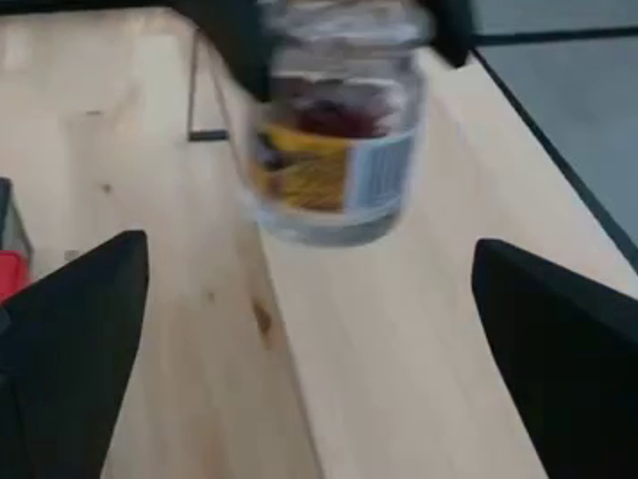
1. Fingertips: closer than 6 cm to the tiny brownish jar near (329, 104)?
Yes.
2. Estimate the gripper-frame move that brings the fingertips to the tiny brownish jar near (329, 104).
0.3 cm right / 2.6 cm up / 1.6 cm forward.
